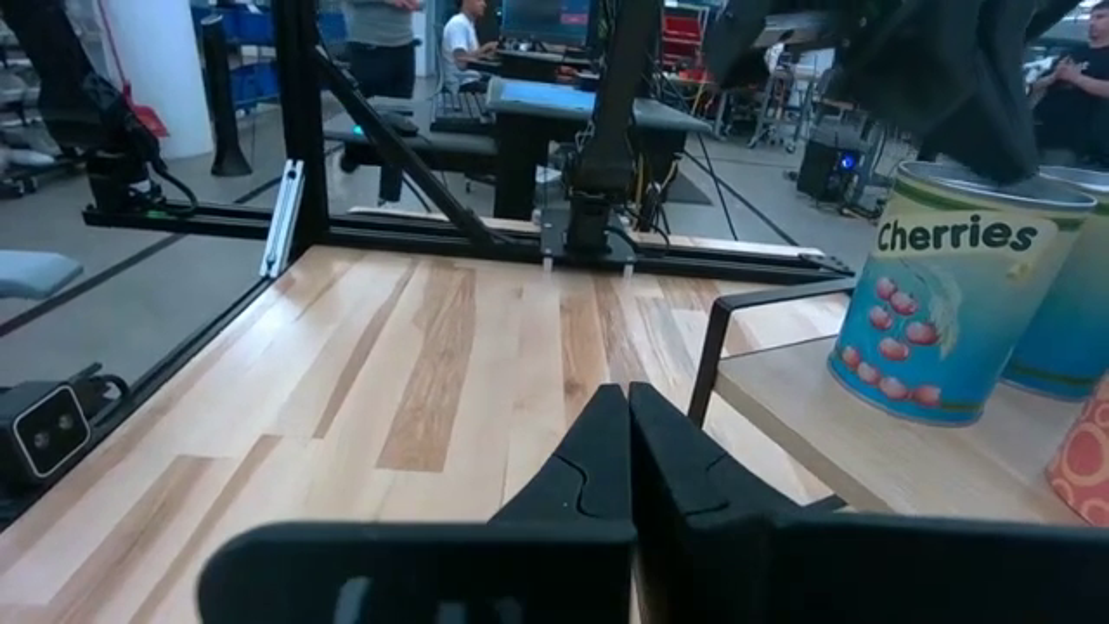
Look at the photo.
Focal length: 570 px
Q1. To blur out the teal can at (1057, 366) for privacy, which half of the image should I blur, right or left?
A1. Right

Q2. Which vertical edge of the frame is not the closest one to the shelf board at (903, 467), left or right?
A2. Left

